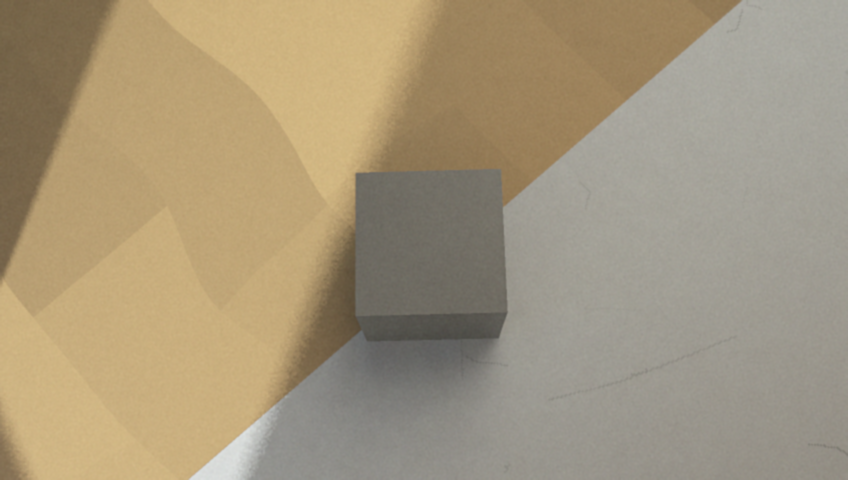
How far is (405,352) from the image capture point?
29.0 cm

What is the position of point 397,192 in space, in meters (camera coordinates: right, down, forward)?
(-0.007, -0.013, 0.261)

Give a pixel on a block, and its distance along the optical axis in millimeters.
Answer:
(430, 255), 256 millimeters

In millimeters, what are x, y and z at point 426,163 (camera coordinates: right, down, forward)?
(1, -25, 307)

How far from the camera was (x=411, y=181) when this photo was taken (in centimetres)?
26.2

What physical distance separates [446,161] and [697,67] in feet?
0.292

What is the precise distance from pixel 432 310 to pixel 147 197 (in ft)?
0.360

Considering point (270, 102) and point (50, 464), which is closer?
point (50, 464)

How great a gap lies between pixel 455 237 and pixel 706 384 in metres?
0.092

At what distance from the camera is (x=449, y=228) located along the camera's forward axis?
0.258 m

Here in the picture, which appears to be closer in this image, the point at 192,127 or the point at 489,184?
the point at 489,184

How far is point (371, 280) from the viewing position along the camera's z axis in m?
0.255

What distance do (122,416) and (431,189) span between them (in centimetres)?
11.7

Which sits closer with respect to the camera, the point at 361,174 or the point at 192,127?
the point at 361,174

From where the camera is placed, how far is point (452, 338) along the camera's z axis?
11.38 inches

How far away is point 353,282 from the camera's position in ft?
0.972

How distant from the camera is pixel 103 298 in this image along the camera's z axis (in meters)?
0.296

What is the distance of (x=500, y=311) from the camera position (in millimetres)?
252
